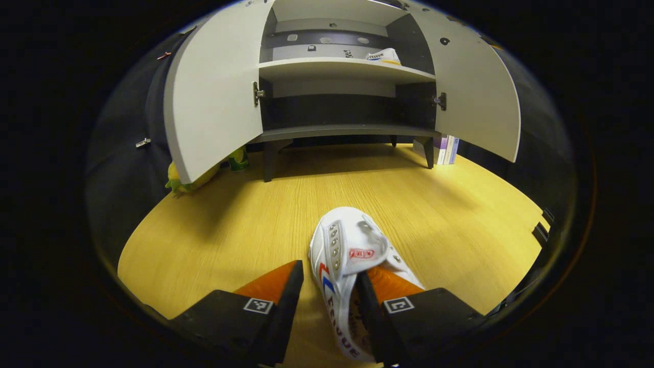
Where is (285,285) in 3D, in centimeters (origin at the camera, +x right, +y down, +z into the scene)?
(-3.1, 8.7, 10.0)

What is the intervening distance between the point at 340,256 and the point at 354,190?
0.218 metres

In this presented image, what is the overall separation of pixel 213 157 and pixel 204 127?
4.1 centimetres

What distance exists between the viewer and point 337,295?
0.111 m

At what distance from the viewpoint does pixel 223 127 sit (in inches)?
6.60

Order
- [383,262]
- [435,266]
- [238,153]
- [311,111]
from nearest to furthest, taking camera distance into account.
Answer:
[383,262] < [435,266] < [238,153] < [311,111]

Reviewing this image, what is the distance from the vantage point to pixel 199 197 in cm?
33.9

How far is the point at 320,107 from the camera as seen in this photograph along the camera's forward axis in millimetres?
551

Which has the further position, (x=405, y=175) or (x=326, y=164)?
(x=326, y=164)

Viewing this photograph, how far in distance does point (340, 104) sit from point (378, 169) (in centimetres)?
33.8

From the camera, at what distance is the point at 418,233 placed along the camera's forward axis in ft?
0.720

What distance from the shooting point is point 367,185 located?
0.361 meters

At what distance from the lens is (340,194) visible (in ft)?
1.095

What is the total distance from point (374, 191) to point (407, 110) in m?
0.404

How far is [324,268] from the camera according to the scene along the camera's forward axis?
146 mm

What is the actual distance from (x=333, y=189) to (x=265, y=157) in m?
0.187

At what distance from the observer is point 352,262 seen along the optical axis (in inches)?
5.26

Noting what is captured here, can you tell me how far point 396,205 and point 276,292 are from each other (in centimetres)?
26.5

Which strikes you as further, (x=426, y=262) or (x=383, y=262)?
(x=426, y=262)

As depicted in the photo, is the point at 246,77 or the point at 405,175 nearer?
the point at 246,77

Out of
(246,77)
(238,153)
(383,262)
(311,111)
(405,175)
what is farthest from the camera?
(311,111)

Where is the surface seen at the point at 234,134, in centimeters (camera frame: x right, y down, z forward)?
(-13.5, -8.5, 20.2)

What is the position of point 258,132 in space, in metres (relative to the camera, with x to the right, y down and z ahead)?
(-0.142, -0.126, 0.304)
